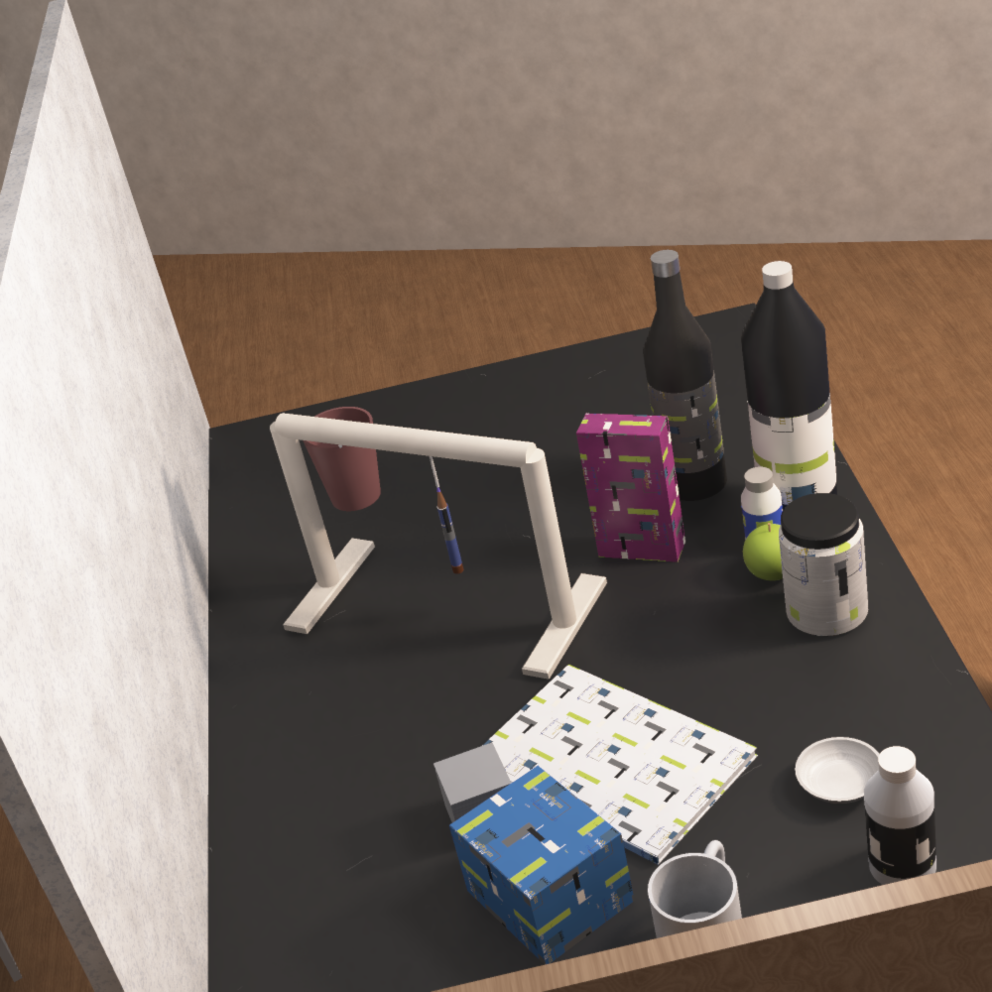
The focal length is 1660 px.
| the book at (623, 758) distance from viewpoint | 1.60 m |
| the jar at (823, 564) distance from viewpoint | 1.65 m |
| the bowl at (836, 769) distance from viewpoint | 1.55 m |
| the point at (661, 764) distance from viewpoint | 1.59 m |
| the box at (543, 863) distance from viewpoint | 1.41 m |
| the point at (324, 560) distance from viewpoint | 1.88 m |
| est. distance the book at (623, 758) to the bowl at (836, 769) | 0.20 m |
| the point at (518, 720) camera range | 1.67 m |
